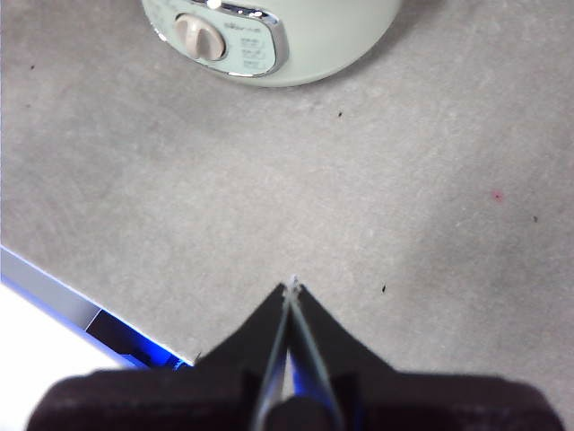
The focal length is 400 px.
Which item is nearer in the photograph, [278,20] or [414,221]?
[278,20]

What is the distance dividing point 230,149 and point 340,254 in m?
0.14

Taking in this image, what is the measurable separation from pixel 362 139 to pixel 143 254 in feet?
0.73

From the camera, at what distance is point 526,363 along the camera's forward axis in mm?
326

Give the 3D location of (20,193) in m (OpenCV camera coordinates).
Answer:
(-0.246, -0.019, 0.365)

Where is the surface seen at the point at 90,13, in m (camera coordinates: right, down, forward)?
(-0.207, -0.204, 0.412)

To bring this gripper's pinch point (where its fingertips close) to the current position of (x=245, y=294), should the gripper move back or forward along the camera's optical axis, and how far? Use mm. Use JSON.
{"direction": "forward", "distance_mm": 219}

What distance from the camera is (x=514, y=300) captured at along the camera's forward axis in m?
0.34

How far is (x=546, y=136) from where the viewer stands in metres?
0.38

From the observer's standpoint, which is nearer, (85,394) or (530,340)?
(85,394)

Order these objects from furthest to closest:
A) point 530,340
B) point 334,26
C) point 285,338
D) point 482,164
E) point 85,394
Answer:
point 482,164, point 530,340, point 334,26, point 285,338, point 85,394

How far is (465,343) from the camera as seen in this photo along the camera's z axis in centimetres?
33.1

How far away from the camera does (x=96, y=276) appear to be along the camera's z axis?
34.6cm

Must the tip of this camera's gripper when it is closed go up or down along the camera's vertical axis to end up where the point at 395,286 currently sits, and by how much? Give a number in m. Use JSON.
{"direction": "down", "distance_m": 0.032}

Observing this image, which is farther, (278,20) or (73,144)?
(73,144)

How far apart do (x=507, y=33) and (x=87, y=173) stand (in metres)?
0.42

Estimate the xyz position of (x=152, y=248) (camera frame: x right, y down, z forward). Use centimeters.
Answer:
(-12.3, 3.0, 35.3)

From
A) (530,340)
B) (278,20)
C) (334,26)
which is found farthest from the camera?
(530,340)

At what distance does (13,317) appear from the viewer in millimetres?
338

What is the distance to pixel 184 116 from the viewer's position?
384 mm

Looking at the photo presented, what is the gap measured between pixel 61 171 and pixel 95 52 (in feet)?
0.41

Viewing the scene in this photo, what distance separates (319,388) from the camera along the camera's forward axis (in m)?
0.08

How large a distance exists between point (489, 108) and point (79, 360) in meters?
0.42

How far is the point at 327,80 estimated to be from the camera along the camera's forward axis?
393 mm

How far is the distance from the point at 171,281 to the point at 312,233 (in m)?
0.13

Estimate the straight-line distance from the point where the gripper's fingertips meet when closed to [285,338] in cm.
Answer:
1.6

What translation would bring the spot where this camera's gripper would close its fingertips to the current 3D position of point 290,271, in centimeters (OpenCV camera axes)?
(-0.4, 2.0, 22.4)
